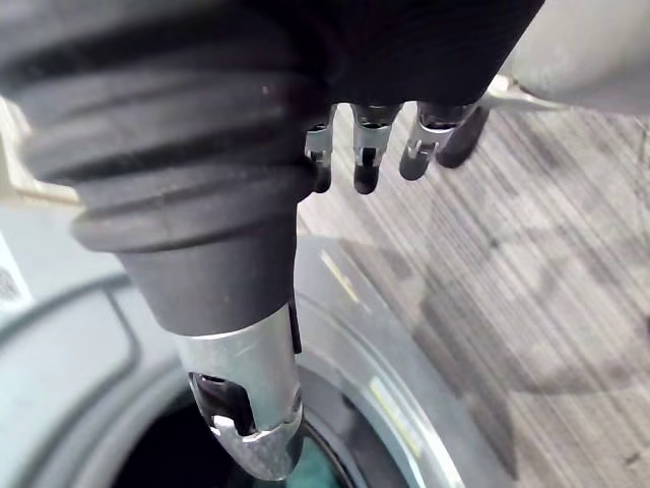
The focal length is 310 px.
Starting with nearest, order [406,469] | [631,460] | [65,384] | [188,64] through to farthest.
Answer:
[188,64], [65,384], [406,469], [631,460]

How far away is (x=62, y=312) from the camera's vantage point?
6.71 inches

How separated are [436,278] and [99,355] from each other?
52.3 centimetres

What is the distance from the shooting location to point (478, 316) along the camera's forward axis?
540mm

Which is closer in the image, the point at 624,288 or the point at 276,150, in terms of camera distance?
the point at 276,150

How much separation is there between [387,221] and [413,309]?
17.7 centimetres

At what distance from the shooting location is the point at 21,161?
0.047 metres

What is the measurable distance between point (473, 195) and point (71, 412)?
579 mm

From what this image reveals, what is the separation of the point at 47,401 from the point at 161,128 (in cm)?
16.8

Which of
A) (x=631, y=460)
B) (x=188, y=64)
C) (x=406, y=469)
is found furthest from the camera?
(x=631, y=460)

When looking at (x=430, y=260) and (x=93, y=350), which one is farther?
(x=430, y=260)

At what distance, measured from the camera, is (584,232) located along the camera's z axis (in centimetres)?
47.4

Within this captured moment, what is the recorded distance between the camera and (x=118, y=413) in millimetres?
161

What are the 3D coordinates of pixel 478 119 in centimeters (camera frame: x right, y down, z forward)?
(27.6, -22.9, 51.9)

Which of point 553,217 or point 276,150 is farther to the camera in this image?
point 553,217

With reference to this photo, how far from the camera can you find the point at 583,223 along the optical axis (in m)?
0.474

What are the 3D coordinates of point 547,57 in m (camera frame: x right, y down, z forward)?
(0.166, -0.141, 0.216)

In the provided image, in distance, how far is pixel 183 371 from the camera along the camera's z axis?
0.201m

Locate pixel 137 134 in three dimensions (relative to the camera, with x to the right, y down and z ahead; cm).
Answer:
(-2.5, -1.7, 4.2)

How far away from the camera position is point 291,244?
6.3 cm

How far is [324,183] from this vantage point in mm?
189

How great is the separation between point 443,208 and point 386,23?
540 millimetres

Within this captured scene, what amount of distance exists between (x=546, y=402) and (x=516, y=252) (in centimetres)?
25.2
